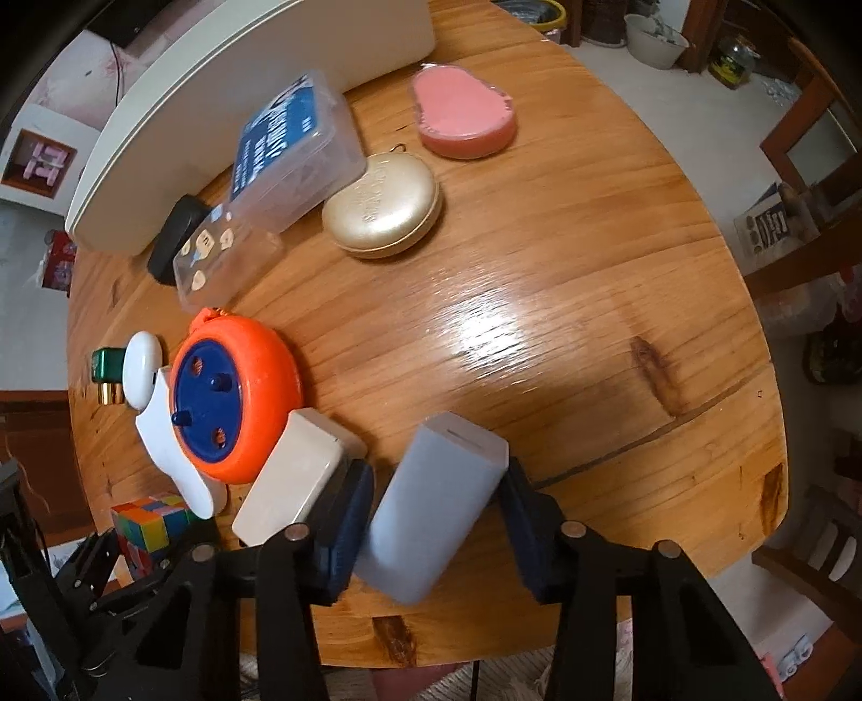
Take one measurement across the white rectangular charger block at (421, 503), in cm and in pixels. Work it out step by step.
True span ≈ 2.4 cm
Edges: (388, 485), (469, 530)
Span in pixels = √((469 - 388)² + (530 - 485)²) = 93 px
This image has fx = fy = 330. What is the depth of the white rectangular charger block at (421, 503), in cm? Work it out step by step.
Distance = focal length · true span / span in pixels = 330 · 2.4 / 93 = 8.5 cm
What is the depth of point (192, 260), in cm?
11.9
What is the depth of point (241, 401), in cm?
9.9
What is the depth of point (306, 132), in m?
0.09
